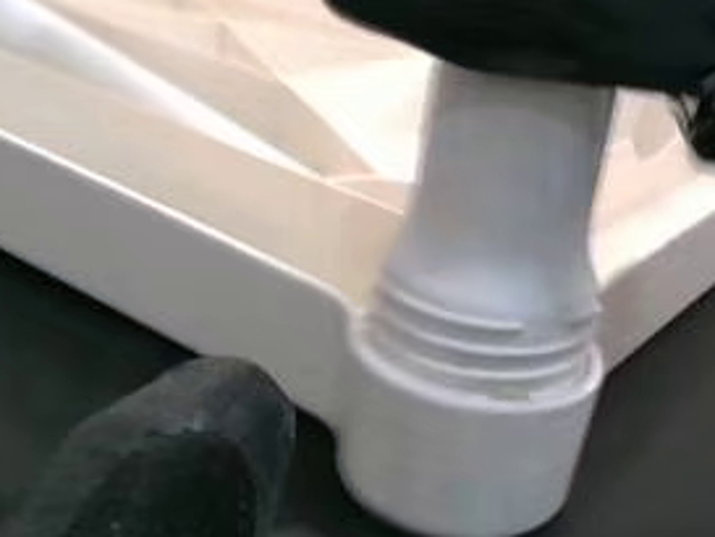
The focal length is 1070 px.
> What depth would a depth sensor at the camera report for the spot at pixel (501, 493)? Round it.
~23 cm.
> Can you tell how far the spot at pixel (493, 64) is from the camera? Round it.
~19 cm.
> What depth would a depth sensor at the camera report for the spot at pixel (459, 48)? Round it.
~19 cm.
> Order the spot at pixel (585, 98) and the spot at pixel (357, 436) by distance to the camera: which is closest?
The spot at pixel (585, 98).
> For this image, determine the depth of the spot at pixel (601, 509). Round it.
~25 cm.
> If I'm looking through this camera, how far away is the spot at pixel (32, 347)? Round it.
~30 cm.
